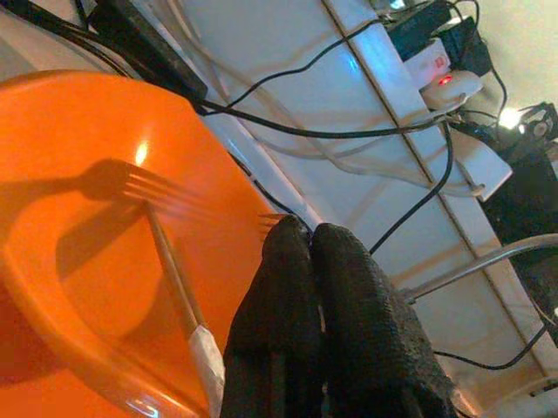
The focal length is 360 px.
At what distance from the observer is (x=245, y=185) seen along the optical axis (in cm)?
23.8

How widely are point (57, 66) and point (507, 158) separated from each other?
1.775ft

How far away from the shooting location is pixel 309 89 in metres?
0.414

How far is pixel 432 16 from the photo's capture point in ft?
1.407

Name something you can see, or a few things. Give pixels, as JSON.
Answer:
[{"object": "orange bowl", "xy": [70, 260]}, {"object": "fork", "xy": [166, 253]}]

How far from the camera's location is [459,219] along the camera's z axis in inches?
19.28

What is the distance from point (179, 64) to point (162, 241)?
10.36 inches

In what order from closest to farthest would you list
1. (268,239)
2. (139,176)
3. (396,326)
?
(396,326)
(268,239)
(139,176)

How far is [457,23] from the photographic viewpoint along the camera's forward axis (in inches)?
17.40

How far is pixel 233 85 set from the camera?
0.418 m

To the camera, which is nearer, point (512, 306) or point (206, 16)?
point (206, 16)

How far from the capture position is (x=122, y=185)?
0.638 ft

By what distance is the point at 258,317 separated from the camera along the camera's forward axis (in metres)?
0.065

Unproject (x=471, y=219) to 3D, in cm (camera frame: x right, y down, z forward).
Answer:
(26.1, 1.4, 48.5)

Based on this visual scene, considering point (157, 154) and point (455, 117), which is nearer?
point (157, 154)

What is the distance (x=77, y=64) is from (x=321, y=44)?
0.805 ft

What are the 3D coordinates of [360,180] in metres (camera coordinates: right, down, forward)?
(0.107, -0.038, 0.484)
